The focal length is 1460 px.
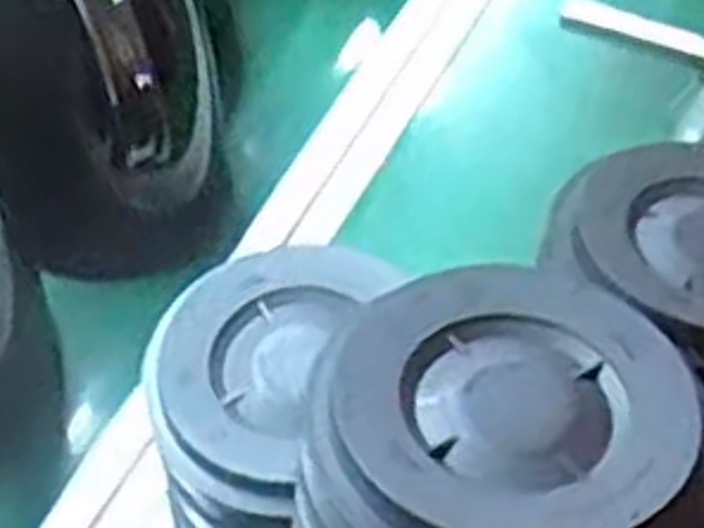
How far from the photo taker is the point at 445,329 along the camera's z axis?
452 millimetres

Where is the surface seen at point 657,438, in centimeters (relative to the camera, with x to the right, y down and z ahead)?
(9.0, 5.1, 42.3)

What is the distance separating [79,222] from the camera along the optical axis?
740mm

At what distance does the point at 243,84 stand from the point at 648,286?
39.9cm

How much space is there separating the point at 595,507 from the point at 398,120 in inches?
17.99

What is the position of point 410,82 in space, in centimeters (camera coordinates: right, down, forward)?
(3.4, -10.6, 85.4)

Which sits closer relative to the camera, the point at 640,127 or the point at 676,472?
the point at 676,472

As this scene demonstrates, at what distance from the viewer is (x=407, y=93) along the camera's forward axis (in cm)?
84.6

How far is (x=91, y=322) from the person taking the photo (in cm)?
75.2

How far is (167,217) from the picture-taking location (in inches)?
30.35

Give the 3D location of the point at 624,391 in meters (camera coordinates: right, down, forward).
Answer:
(0.083, 0.039, 0.438)

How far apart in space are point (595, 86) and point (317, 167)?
0.567ft

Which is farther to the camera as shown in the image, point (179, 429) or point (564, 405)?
point (179, 429)

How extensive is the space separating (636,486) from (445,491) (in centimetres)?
5.4

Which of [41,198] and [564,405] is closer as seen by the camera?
[564,405]

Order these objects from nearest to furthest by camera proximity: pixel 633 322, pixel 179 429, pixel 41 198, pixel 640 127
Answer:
pixel 633 322 → pixel 179 429 → pixel 41 198 → pixel 640 127

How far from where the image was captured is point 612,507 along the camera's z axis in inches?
15.87

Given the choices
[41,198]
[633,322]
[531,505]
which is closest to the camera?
[531,505]

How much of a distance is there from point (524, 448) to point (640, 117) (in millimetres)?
434

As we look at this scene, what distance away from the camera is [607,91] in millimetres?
838

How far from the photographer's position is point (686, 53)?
781mm

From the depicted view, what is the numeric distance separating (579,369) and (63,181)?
36.3 centimetres

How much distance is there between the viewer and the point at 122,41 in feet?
2.03
